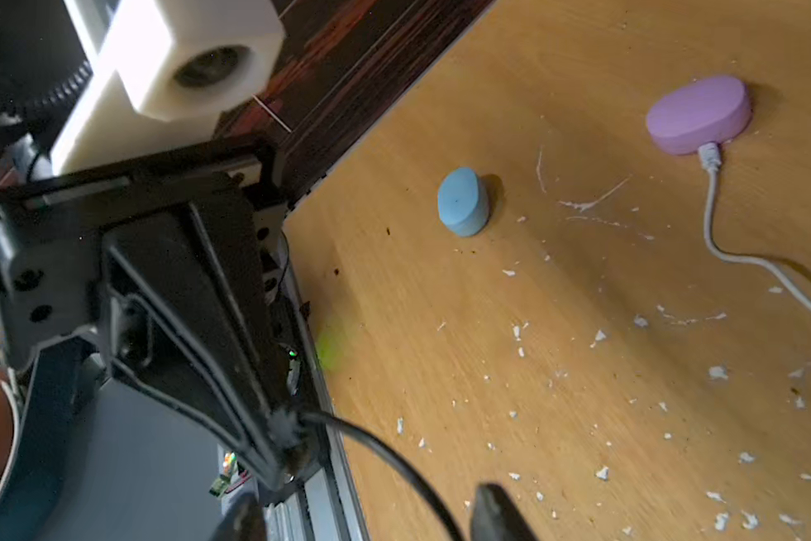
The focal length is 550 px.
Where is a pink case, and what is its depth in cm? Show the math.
Pixel: (704, 113)
Opposite edges: (688, 85), (709, 142)
Size in the image = sqrt((709 - 688)^2 + (142 - 85)^2) = 61 px
Real size: about 4.0 cm
Depth = focal length * real size / size in the image = 550 * 4.0 / 61 = 36.1 cm
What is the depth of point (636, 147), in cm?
41.1
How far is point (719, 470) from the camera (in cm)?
27.1
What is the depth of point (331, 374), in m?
0.494
